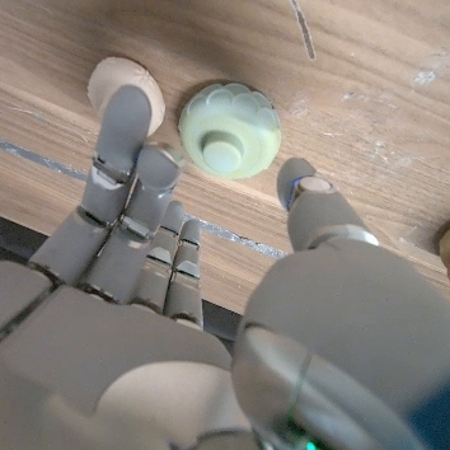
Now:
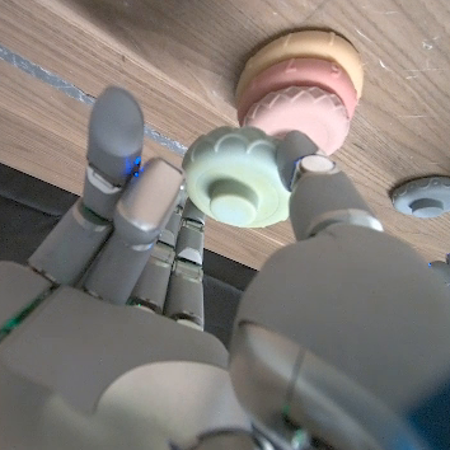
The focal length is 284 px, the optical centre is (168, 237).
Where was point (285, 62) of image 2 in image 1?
out of view
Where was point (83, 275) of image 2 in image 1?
on the gripper
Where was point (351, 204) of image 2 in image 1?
moved
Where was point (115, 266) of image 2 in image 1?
moved
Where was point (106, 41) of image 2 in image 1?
[273, 203]
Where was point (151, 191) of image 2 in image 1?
moved
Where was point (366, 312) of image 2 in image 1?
moved
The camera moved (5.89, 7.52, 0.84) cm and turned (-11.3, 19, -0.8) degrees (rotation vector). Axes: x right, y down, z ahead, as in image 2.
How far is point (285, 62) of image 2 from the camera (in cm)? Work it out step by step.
Same point in image 1: out of view, so can't triangulate
Estimated depth: about 19.0 cm
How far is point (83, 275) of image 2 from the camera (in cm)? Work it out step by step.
Same point in image 1: it moves with the camera, so can't triangulate
Estimated depth: about 9.2 cm
